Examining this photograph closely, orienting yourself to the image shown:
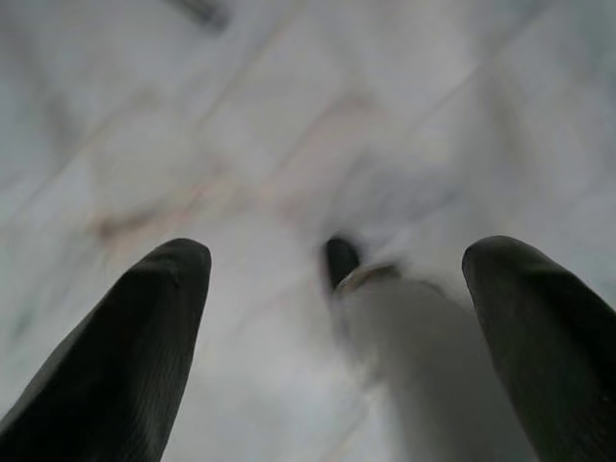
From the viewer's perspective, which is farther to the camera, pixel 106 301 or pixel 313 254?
pixel 313 254

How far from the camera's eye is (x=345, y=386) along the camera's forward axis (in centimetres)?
62.3

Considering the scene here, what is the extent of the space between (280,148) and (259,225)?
0.127 m

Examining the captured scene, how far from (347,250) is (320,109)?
22.9 cm

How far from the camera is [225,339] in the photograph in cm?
62.0

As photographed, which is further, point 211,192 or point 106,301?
point 211,192

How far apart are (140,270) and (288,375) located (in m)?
0.592

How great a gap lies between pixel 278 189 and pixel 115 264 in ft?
0.948

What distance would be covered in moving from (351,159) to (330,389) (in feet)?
1.218

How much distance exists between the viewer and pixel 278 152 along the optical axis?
2.014 feet

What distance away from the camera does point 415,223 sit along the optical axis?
61.7 centimetres

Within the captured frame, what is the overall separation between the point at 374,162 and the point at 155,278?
570 millimetres

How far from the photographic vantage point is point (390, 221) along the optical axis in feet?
2.024

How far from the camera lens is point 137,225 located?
61.5 cm

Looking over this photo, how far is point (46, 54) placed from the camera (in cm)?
77.4

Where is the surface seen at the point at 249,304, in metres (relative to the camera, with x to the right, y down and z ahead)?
(-0.102, 0.116, 0.619)

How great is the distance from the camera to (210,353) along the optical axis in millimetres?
621

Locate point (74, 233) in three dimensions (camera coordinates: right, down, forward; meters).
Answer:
(-0.386, 0.002, 0.618)

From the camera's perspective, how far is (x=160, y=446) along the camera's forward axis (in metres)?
0.072

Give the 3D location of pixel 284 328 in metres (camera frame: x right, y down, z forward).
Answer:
(-0.046, 0.155, 0.620)

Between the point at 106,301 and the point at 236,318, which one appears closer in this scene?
the point at 106,301
